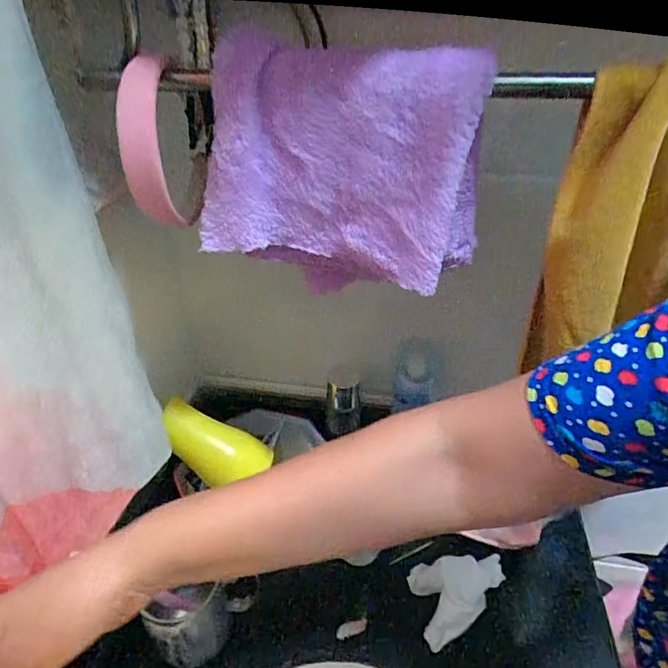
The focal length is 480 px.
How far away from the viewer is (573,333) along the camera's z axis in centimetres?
37.6

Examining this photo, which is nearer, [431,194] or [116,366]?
[431,194]

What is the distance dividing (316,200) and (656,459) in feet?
0.853

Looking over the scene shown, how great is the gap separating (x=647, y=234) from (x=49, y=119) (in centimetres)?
41.7

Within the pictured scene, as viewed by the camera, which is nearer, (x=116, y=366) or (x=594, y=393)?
(x=594, y=393)

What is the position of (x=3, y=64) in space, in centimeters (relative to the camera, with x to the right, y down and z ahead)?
(-18.8, -15.3, 27.2)

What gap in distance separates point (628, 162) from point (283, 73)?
23.0cm

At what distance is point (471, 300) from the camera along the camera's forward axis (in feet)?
1.985

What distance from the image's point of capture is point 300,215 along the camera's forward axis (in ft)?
1.148

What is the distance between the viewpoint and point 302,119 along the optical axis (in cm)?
31.2

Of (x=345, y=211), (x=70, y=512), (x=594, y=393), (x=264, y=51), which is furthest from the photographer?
(x=70, y=512)

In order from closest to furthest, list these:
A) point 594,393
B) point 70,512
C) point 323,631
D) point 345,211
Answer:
point 594,393, point 345,211, point 70,512, point 323,631

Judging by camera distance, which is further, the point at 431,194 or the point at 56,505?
the point at 56,505

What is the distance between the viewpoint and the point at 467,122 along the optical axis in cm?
30.3

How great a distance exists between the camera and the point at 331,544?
0.313 m

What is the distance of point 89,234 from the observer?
1.209ft

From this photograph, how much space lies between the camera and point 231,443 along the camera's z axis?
0.567 metres

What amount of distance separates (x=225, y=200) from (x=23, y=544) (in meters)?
0.284

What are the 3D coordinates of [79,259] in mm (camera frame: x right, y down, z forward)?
(-191, -56, 359)

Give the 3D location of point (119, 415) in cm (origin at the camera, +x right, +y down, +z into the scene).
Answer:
(-18.9, 7.2, 42.3)

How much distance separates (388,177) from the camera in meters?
0.326

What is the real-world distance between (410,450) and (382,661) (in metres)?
0.320

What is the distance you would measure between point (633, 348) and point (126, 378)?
0.384 metres
